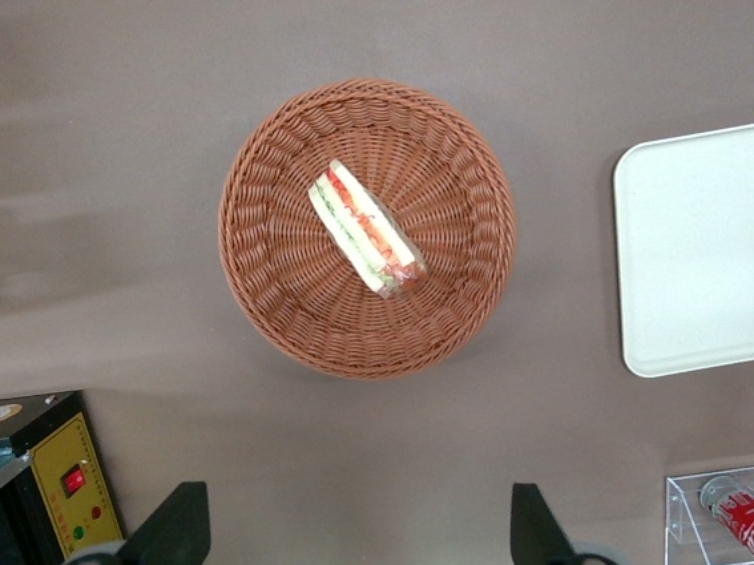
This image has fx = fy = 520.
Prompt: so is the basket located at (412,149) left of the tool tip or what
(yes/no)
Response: No.

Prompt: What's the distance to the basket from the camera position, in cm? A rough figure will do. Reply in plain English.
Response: Maybe 53 cm.

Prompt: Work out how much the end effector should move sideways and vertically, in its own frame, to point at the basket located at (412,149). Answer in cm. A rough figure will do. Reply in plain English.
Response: It's 2 cm to the right and 17 cm up.

